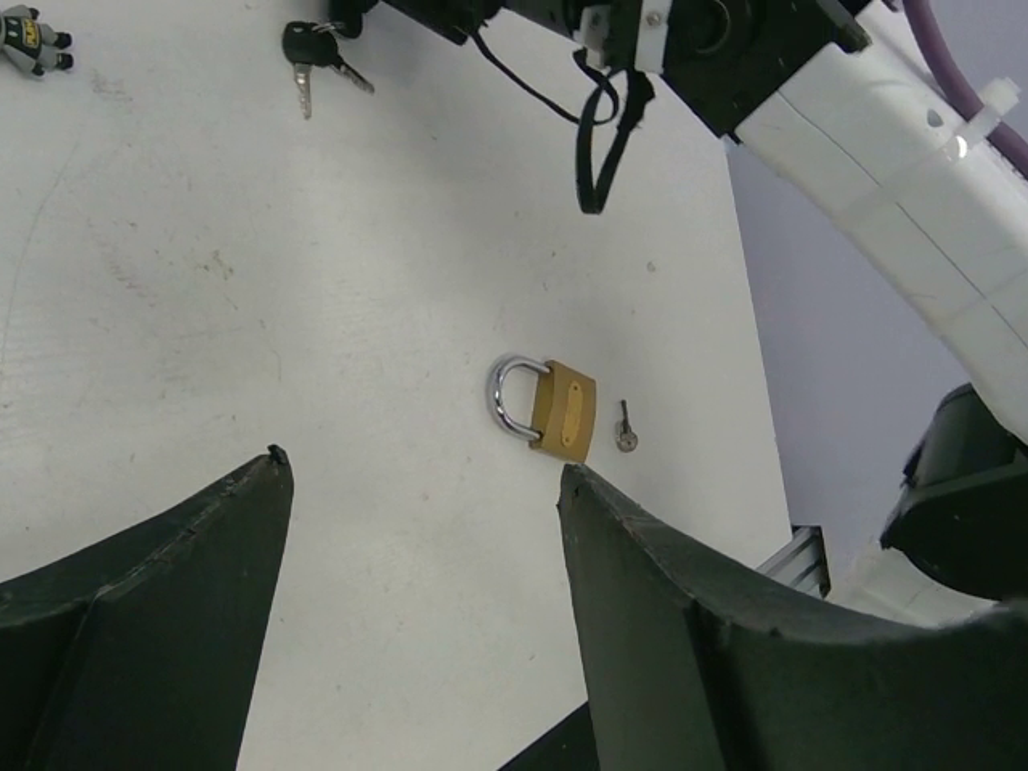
**Question:** Find the distance between the small key at (627, 440) and the brass padlock at (561, 426).
**Answer:** 99 millimeters

**Question:** Check whether the width of the brass padlock at (561, 426) is under 130 millimeters.
**Answer:** yes

